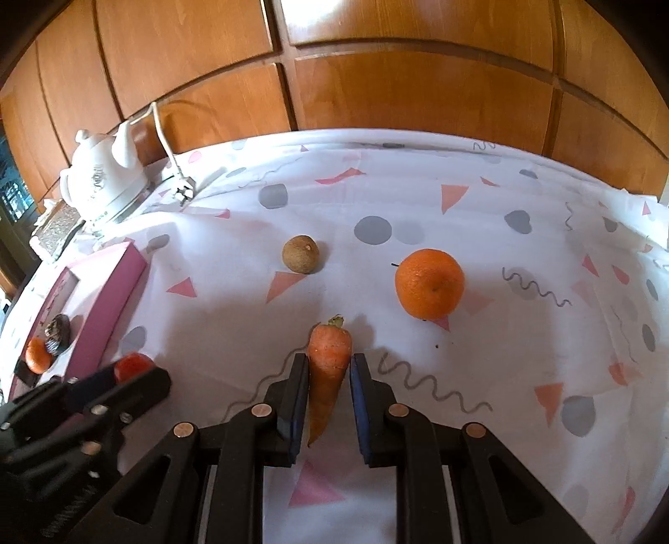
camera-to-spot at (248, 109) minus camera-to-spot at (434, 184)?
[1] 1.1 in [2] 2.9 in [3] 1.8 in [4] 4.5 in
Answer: [4] 4.5 in
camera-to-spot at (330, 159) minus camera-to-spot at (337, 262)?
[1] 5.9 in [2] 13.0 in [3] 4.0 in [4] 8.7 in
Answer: [3] 4.0 in
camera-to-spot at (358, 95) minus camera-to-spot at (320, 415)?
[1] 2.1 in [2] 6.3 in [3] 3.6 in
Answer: [2] 6.3 in
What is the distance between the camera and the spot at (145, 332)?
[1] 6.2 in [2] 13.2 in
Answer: [1] 6.2 in
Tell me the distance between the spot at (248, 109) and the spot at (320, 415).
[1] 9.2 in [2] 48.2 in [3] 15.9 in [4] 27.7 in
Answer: [3] 15.9 in
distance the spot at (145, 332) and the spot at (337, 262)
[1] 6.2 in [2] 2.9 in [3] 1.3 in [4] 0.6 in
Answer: [1] 6.2 in
